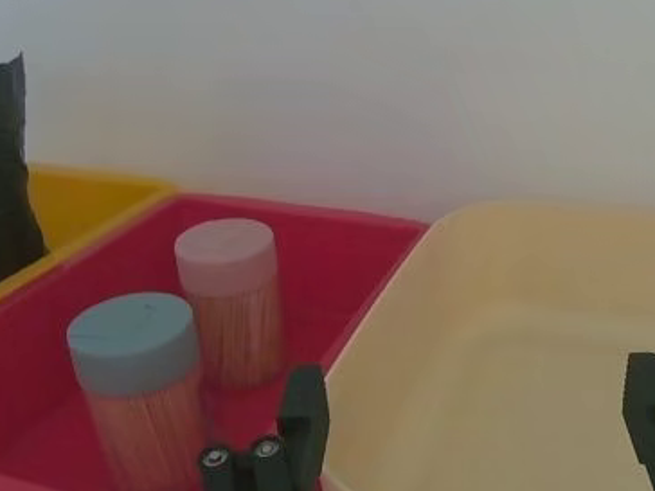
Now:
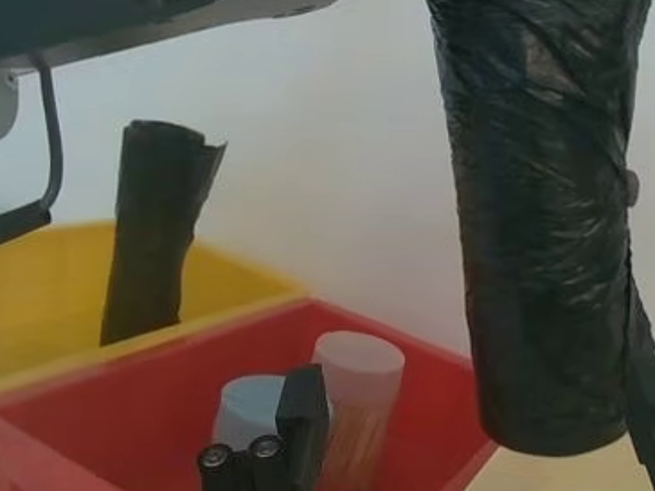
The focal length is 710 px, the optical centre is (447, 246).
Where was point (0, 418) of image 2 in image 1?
out of view
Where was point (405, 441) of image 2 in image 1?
[317, 308]
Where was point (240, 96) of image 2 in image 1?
out of view
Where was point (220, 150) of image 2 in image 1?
[15, 64]
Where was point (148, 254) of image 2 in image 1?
out of view
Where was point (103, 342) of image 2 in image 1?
out of view
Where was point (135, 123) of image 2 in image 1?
out of view
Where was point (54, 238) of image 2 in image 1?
out of view
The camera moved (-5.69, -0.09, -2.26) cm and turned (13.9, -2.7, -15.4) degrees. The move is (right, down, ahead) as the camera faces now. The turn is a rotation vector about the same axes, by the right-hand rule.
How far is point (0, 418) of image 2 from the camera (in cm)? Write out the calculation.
In image 1: out of view, so can't triangulate
Depth by eye ~ 28.0 cm
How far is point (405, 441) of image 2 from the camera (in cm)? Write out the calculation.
In image 1: (317, 308)
Lens distortion: small
With the camera's turn undone = (317, 308) rotated by (-13.9, 2.7, 15.4) degrees = (310, 451)
Shift in x = 310 - 405 = -95 px
Pixels from centre = 310 - 447 = -137 px
Depth = (focal length * move right - pixels from centre * move ahead) / shift = (710 * (-5.69) - (-137) * (-2.26)) / (-95) = (-4039.9 - 309.62) / (-95) = -4349.52 / (-95) = 45.8 cm
